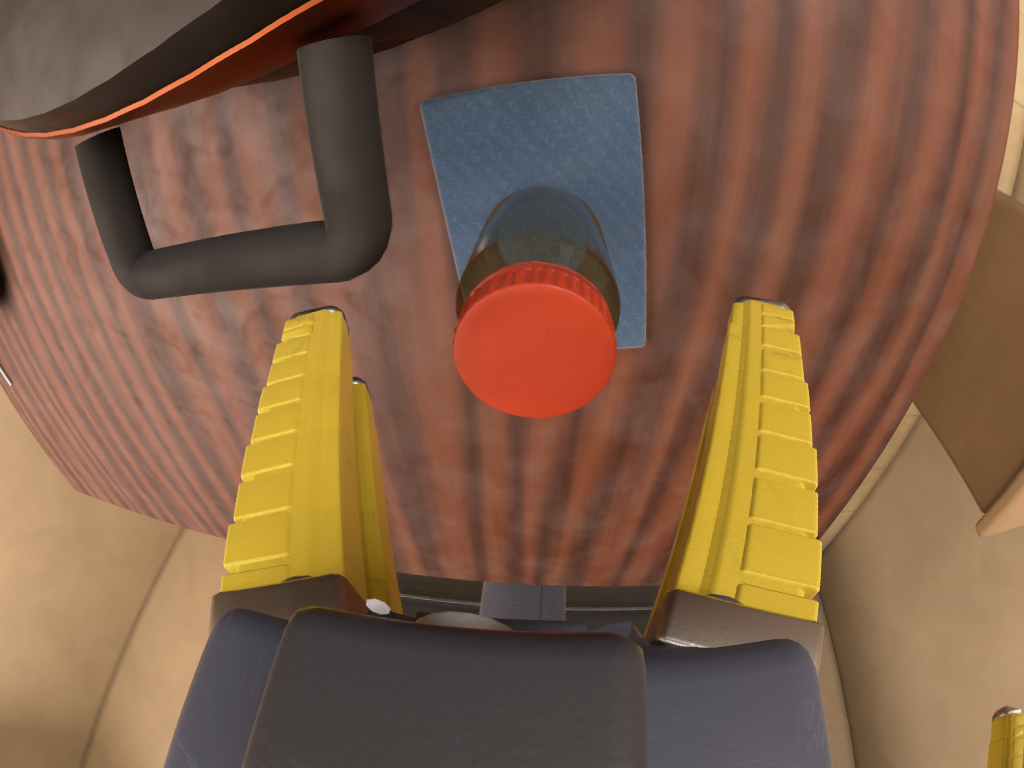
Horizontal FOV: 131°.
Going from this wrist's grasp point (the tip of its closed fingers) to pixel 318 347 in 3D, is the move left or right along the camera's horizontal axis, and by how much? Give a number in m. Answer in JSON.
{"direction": "left", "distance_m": 0.062}

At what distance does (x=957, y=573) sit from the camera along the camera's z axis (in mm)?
883

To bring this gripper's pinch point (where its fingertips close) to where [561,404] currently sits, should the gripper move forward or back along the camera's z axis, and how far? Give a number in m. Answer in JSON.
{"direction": "forward", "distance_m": 0.031}

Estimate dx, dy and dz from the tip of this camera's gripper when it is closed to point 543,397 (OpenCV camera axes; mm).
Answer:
(5, 16, 29)

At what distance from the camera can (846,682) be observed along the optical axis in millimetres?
1326

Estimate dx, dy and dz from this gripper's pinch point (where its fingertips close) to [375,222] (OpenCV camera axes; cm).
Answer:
(-5.6, -4.7, 0.0)

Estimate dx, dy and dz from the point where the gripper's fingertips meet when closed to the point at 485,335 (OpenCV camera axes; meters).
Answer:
(-0.017, -0.007, 0.013)

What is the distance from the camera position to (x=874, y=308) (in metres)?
0.262

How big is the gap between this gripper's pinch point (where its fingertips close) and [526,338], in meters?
0.014

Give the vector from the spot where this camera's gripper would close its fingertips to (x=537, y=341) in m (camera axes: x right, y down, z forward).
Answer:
(0.001, -0.005, 0.013)

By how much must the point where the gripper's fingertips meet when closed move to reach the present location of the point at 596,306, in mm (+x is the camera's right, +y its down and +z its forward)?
(21, -16, 3)

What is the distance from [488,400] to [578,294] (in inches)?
2.29

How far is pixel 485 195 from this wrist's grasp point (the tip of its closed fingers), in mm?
140

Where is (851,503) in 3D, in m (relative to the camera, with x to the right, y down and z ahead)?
(1.530, 0.538, 1.558)

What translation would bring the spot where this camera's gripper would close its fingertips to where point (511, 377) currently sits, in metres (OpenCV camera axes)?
(-0.008, 0.008, 0.024)

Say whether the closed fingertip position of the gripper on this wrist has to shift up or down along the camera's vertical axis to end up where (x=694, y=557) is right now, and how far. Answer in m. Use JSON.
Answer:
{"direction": "down", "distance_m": 0.037}

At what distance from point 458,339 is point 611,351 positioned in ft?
0.183

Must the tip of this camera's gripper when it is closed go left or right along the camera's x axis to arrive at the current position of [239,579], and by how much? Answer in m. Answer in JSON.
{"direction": "left", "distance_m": 0.054}

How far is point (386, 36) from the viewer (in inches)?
6.40

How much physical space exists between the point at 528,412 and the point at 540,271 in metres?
0.058
